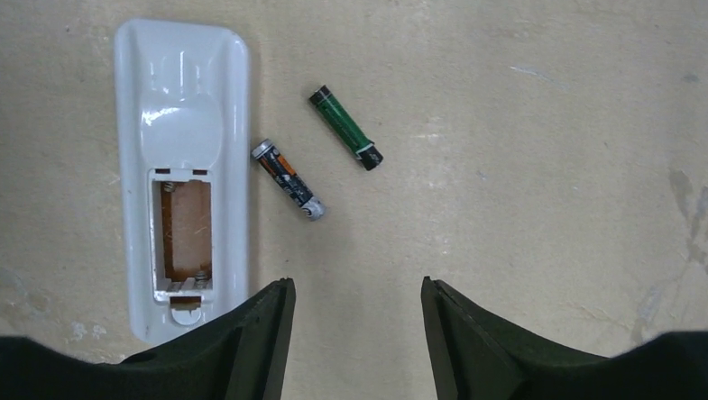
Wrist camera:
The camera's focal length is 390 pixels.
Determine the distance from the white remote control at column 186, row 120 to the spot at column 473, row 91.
About 5 in

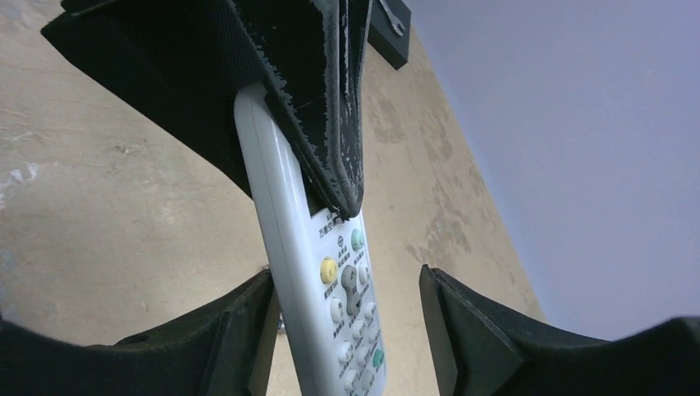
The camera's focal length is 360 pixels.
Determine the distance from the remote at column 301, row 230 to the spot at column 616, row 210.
About 28 in

